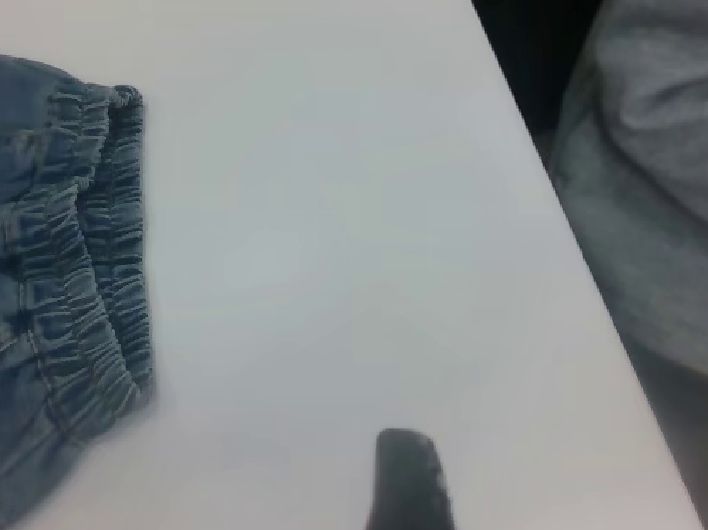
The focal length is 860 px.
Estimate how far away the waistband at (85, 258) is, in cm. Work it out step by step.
Physical size ≈ 6.7 cm
Opposite edges: (21, 261), (141, 256)
Apparent size = √((141 − 21)² + (261 − 256)²) = 120 px
Depth = focal length × physical size / apparent size = 860 × 6.7 / 120 = 48.0 cm
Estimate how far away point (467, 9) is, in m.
0.580
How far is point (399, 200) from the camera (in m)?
0.501
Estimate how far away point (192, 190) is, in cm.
52.2
